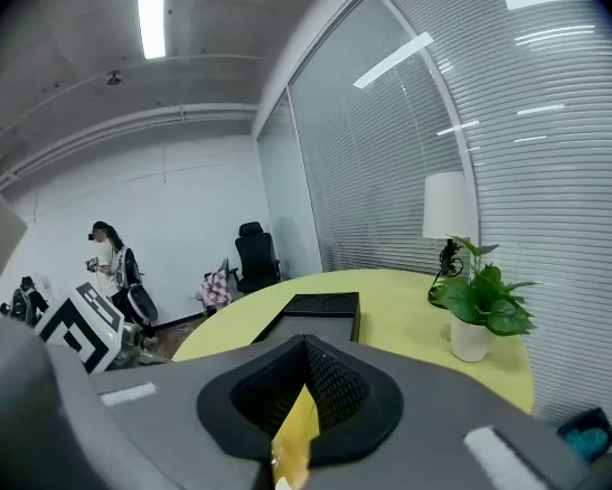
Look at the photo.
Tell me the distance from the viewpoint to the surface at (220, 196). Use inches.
87.1 in
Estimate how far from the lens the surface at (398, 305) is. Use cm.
48.1 cm
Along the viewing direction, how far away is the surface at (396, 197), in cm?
75.5 cm
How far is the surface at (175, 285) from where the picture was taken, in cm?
194.3 cm
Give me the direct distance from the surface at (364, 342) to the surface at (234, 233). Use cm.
231.8 cm
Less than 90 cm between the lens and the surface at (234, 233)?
No
